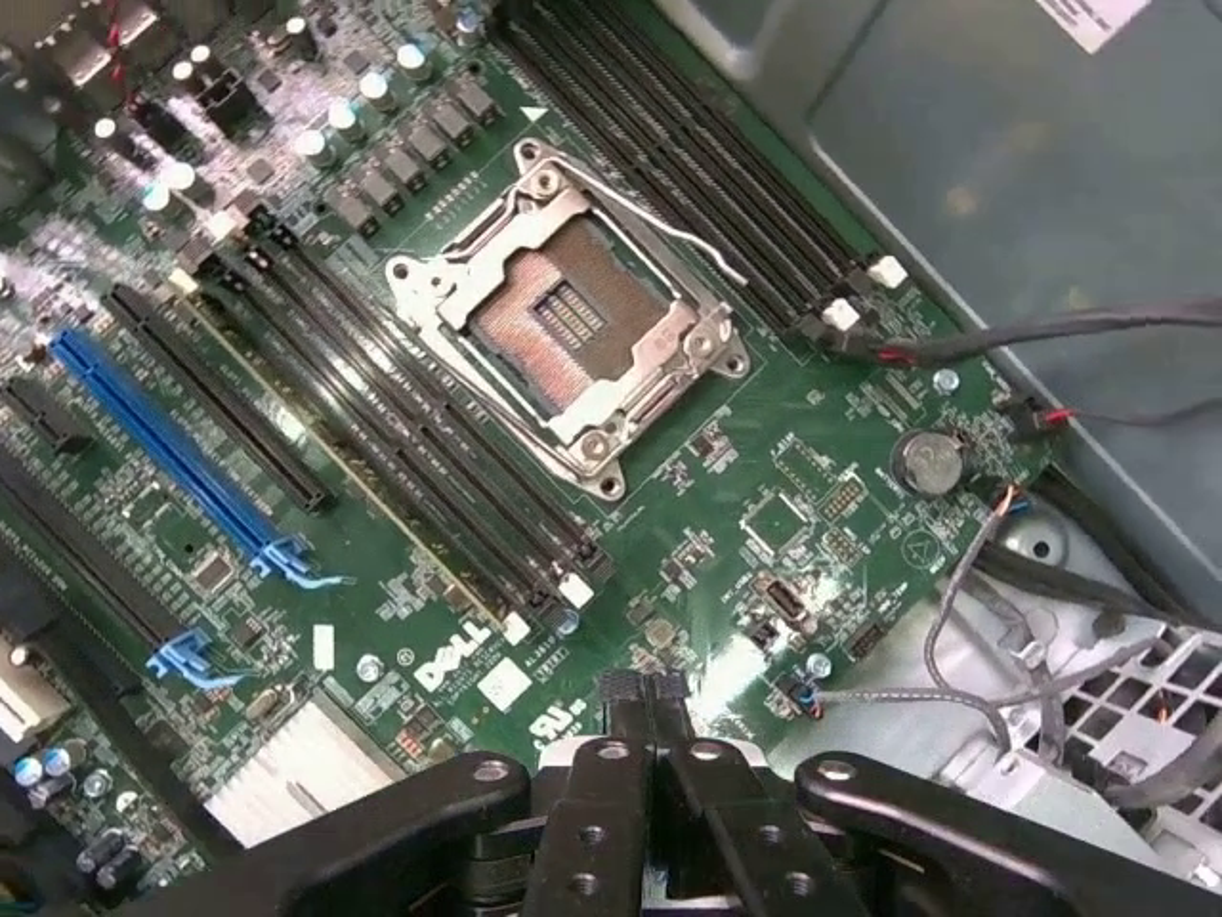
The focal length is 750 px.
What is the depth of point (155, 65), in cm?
23.0
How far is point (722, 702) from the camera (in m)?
0.239
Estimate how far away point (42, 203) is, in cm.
23.2
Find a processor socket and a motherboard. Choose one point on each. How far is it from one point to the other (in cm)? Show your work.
Processor socket: pixel (558, 306), depth ≈ 23.8 cm
Motherboard: pixel (426, 409), depth ≈ 23.5 cm
Difference across the image ≈ 5.3 cm
Depth difference = 23.8 − 23.5 = 0.3 cm
Distance = √(difference across the image² + depth difference²) = √(5.3² + 0.3²) = 5.3 cm
